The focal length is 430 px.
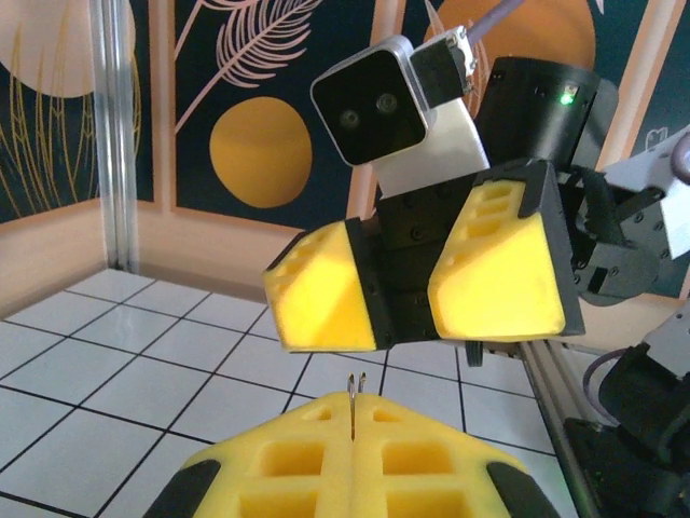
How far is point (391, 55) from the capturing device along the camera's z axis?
0.528 feet

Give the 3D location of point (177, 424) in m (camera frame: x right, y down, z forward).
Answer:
(-0.168, 0.165, 0.429)

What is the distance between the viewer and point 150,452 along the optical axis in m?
0.393

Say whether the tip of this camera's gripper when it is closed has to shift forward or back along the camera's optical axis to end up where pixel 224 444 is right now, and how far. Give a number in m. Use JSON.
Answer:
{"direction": "back", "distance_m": 0.024}

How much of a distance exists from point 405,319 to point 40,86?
649 mm

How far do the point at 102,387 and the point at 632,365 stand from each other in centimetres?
53.3

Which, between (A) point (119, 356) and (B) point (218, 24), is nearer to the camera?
(A) point (119, 356)

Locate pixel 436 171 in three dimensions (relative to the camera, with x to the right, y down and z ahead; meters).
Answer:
(0.039, -0.038, 0.180)

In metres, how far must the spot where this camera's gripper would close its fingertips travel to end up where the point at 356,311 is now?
0.084

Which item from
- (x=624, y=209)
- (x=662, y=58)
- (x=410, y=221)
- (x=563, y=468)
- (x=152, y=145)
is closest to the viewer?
(x=410, y=221)

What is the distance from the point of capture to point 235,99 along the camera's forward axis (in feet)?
2.232

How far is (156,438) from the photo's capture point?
0.410 m

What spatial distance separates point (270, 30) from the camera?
63.7 cm

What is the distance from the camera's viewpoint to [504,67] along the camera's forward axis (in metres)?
0.227

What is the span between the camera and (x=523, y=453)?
0.457 metres

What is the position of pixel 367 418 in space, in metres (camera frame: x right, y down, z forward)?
(0.004, 0.029, 0.079)

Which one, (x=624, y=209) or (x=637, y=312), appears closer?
(x=624, y=209)

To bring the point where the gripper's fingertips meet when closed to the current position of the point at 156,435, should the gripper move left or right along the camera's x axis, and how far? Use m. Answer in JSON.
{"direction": "left", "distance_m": 0.183}

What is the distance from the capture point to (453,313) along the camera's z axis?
0.108 m

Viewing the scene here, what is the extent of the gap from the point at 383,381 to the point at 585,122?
40.0 cm

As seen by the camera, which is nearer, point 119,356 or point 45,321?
point 119,356

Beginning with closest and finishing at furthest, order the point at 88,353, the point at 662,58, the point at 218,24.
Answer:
the point at 88,353 < the point at 662,58 < the point at 218,24

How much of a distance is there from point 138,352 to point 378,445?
53.4cm

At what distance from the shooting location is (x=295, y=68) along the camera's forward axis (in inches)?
25.54

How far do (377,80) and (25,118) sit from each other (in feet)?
2.008

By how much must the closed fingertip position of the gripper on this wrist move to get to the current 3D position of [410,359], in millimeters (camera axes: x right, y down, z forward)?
(93, 104, 504)

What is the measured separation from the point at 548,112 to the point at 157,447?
41.9 cm
